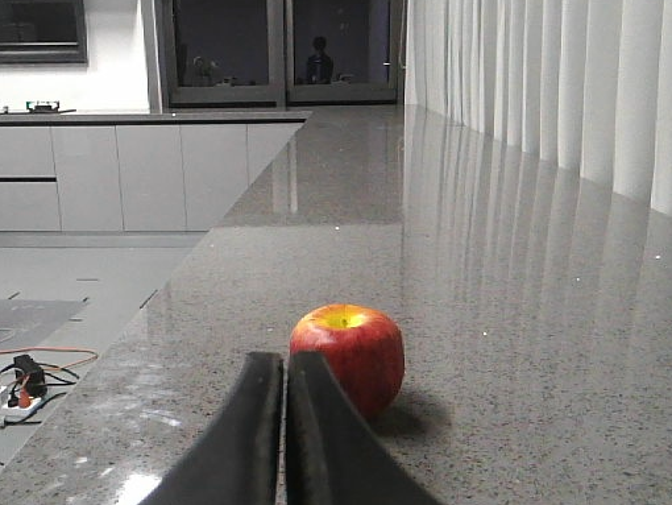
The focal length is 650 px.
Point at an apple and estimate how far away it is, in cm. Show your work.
Position in the image: (359, 339)
Edge pixels: (312, 311), (399, 386)
Size in pixels = sqrt((399 - 312)^2 + (386 - 311)^2) = 115 px
Physical size ≈ 6.9 cm
Depth = focal length * physical size / size in pixels = 650 * 6.9 / 115 = 39.0 cm
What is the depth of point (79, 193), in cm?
404.4
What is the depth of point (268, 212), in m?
1.023
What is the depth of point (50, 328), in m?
2.828
